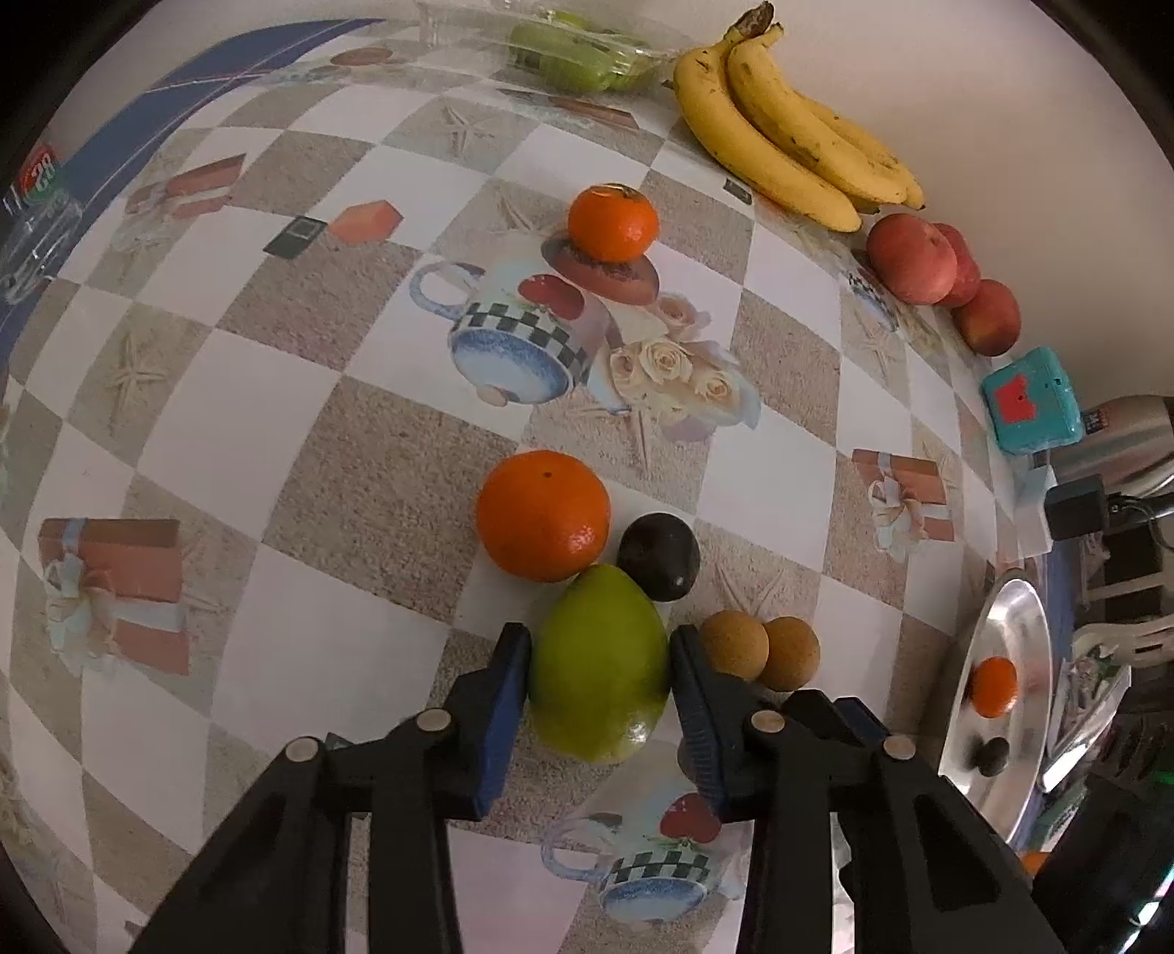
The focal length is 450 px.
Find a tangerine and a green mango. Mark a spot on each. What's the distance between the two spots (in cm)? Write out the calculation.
Tangerine: pixel (544, 508), depth ≈ 11.4 cm
Green mango: pixel (601, 647), depth ≈ 10.6 cm
Gap across the image ≈ 3.7 cm
Depth gap = 11.4 - 10.6 = 0.8 cm
Distance = √(gap across the image² + depth gap²) = √(3.7² + 0.8²) = 3.8 cm
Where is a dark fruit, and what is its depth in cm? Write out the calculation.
Pixel: (658, 555)
Opposite edges: (631, 524), (692, 585)
Size in pixels = √((692 - 631)² + (585 - 524)²) = 86 px
Real size ≈ 2.6 cm
Depth = focal length × real size / size in pixels = 450 × 2.6 / 86 = 13.6 cm
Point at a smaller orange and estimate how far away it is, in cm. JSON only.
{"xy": [613, 220], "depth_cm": 14.8}
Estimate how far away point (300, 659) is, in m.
0.109
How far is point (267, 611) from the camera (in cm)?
10.8
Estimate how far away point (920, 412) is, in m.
0.228
